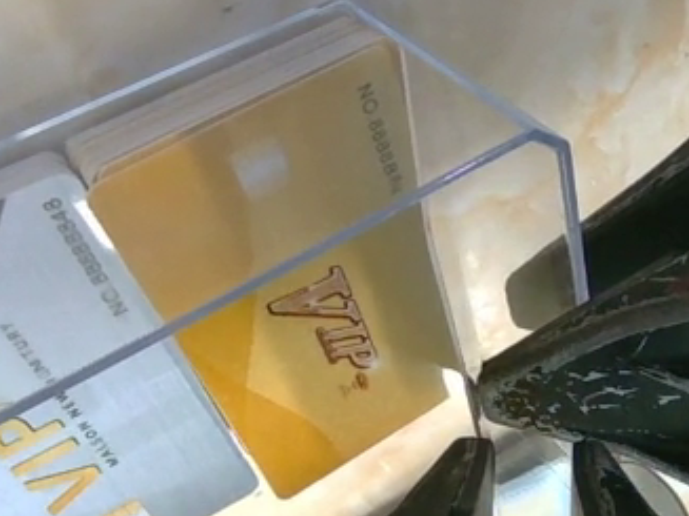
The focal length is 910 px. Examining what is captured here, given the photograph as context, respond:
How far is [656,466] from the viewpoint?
5.80 inches

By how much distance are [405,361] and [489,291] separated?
38 millimetres

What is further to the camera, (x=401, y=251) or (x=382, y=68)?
(x=401, y=251)

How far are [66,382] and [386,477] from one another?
0.332ft

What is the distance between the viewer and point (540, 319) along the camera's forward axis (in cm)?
17.2

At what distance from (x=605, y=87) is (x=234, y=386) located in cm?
10.6

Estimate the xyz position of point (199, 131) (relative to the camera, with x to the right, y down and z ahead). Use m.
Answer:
(-0.022, -0.019, 0.151)

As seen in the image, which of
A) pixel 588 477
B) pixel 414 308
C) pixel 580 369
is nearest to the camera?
pixel 588 477

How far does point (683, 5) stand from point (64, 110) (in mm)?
133

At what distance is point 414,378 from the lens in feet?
0.644

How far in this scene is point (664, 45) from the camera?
0.678ft

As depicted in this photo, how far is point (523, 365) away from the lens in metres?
0.149

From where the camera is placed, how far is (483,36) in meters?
0.186

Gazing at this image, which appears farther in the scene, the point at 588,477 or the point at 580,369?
the point at 580,369

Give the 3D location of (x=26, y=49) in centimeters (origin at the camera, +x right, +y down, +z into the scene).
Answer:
(-4.7, -3.1, 15.4)

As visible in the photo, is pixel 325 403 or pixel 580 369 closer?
pixel 580 369

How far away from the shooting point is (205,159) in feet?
0.501

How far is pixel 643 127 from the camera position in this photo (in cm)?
21.7

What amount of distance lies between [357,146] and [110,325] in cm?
5.2

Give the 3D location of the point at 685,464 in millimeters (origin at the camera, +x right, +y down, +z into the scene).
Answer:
(57, 35, 144)

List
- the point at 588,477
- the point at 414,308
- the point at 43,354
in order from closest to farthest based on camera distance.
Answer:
the point at 588,477
the point at 43,354
the point at 414,308

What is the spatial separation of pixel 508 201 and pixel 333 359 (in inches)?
2.29

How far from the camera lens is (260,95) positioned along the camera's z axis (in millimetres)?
152
